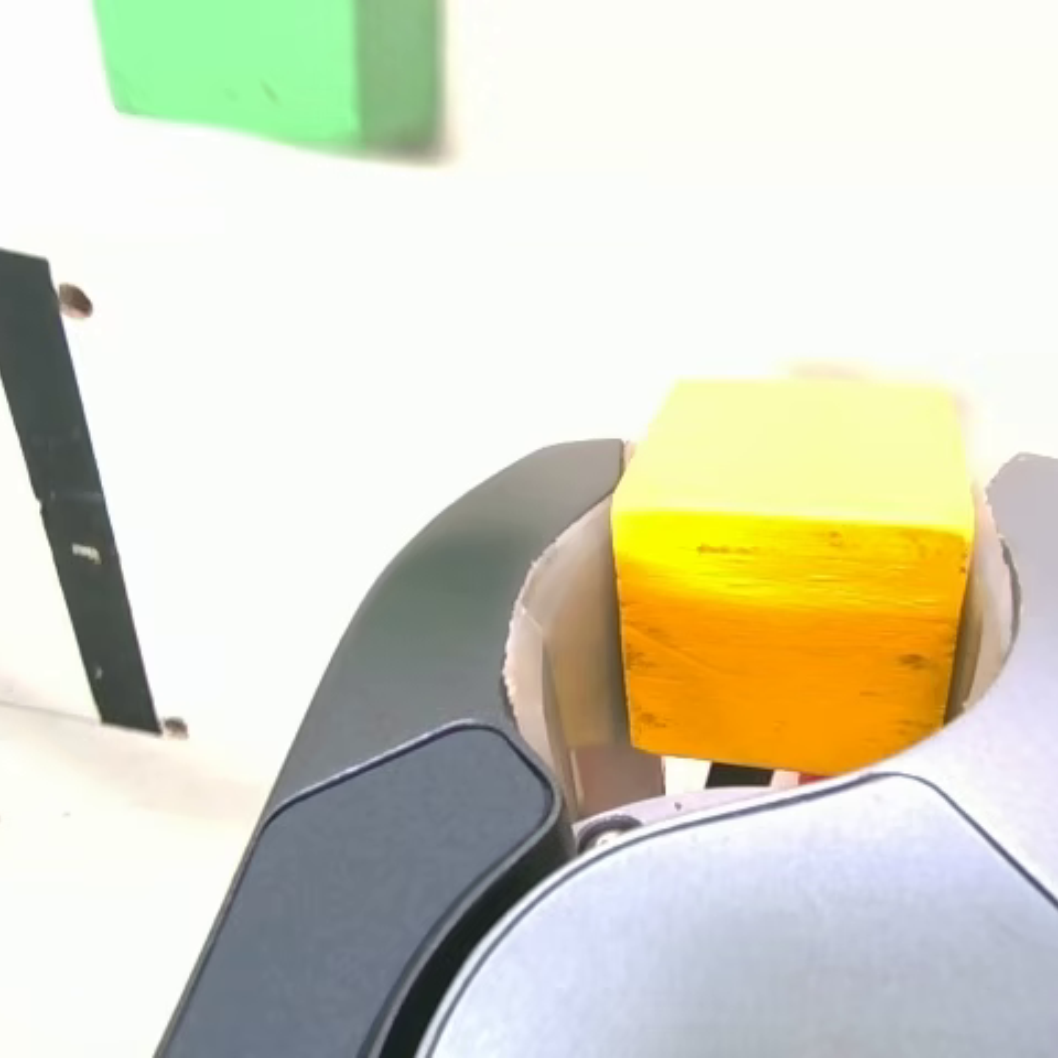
[request] From this photo, how wide is the yellow cube at (796,516) (metres)?
[reply] 0.038 meters
